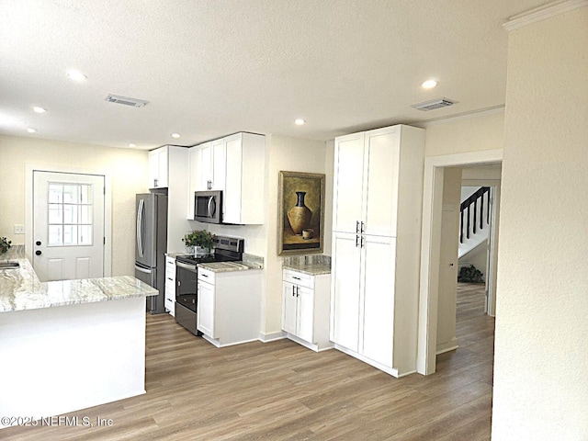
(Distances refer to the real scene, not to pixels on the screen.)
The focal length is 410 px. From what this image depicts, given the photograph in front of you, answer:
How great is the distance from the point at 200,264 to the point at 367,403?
8.36ft

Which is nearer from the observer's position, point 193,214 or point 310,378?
point 310,378

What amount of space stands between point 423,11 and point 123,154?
5435 millimetres

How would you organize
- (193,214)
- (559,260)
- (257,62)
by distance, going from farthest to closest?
(193,214), (257,62), (559,260)

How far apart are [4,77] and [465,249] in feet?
29.8

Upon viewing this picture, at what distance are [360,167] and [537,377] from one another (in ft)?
8.93

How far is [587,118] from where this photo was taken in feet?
5.19

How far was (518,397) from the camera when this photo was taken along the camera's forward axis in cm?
179

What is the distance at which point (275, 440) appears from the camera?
9.09 ft

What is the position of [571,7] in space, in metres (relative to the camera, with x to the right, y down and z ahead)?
(1.10, -0.84, 1.61)

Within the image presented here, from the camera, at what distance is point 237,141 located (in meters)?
4.74

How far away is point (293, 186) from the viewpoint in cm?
490

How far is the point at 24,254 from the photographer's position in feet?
17.7

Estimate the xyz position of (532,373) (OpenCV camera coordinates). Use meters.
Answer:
(1.02, 0.66, 1.74)

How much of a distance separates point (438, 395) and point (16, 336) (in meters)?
3.36

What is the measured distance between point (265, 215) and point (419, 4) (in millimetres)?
3326

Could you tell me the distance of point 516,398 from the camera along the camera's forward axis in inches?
70.9

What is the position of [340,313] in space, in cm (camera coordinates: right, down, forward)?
(51, 102, 443)

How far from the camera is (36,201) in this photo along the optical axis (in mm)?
5492

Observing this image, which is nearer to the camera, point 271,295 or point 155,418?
point 155,418

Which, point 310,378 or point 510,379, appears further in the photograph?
point 310,378

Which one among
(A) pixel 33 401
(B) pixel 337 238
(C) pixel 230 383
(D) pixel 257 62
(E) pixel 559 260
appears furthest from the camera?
(B) pixel 337 238

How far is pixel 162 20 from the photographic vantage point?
1865 millimetres
